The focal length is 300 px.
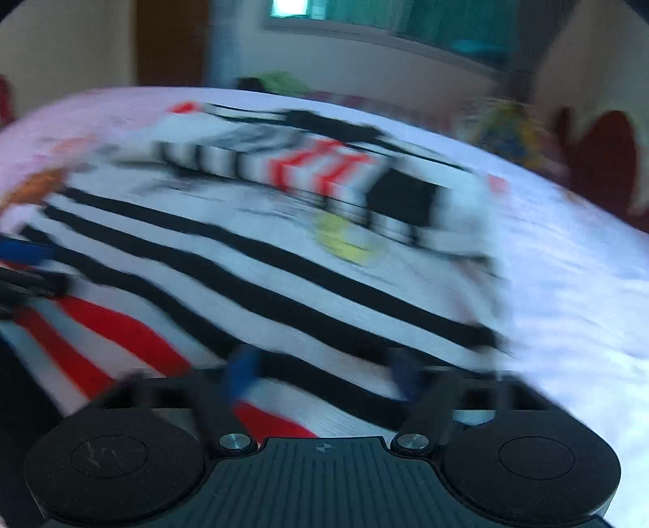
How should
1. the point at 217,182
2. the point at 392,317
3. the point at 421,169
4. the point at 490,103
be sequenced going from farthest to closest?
the point at 490,103 > the point at 421,169 > the point at 217,182 > the point at 392,317

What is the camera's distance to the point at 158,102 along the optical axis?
1.574 ft

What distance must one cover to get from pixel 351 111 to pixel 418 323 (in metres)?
0.470

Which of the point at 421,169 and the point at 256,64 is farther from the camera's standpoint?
the point at 256,64

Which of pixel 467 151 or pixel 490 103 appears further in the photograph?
pixel 490 103

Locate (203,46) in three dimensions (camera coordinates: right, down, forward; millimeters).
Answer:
(-863, -1666, 1526)

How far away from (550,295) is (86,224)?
0.416 meters

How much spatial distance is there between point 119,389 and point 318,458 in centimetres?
6.3

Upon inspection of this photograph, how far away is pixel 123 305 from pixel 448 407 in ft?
0.604

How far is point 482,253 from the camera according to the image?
0.223 metres

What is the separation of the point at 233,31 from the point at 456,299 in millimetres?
2142

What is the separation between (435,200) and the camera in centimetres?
27.1

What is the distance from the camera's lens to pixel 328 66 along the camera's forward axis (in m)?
1.523

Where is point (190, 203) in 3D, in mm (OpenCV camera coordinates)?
(-110, -63, 224)

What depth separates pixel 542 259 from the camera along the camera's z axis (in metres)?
0.256

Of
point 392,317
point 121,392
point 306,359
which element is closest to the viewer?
point 121,392

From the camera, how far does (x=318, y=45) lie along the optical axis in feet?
4.735

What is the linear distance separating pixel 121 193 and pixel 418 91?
1.814 metres

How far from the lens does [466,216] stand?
0.853 ft

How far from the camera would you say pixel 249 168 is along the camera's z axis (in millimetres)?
248

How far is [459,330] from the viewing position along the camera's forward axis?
0.172 meters

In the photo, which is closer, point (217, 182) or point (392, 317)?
point (392, 317)

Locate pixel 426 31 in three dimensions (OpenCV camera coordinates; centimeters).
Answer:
(61.6, -150.9, 127.5)
